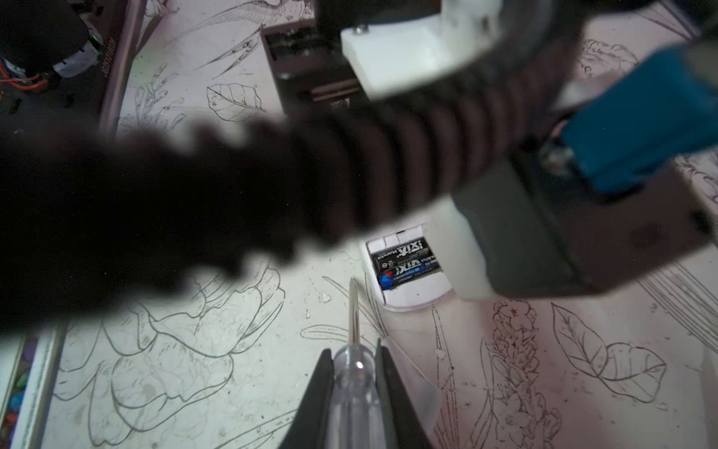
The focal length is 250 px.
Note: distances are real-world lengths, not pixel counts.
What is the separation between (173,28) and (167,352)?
11.21 inches

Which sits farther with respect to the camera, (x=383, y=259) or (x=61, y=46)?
(x=61, y=46)

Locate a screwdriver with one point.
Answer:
(353,314)

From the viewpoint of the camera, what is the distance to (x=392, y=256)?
6.20 inches

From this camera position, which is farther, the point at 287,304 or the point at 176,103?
the point at 176,103

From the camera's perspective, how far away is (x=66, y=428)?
134mm

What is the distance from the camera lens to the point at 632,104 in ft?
0.12

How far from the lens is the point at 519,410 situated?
0.14 meters

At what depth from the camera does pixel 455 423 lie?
0.449ft

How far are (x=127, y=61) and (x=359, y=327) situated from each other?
305 mm

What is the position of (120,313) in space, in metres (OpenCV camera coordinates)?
(-0.143, 0.055, 0.155)

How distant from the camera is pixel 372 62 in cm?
7.9

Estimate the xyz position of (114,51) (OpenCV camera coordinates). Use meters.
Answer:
(-0.224, -0.147, 0.238)

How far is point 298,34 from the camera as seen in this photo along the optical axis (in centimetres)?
10.9

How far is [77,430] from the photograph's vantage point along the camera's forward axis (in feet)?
0.44

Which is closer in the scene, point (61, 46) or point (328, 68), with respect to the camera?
point (328, 68)

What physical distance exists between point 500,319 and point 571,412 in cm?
5.4

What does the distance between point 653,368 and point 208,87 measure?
0.37 metres
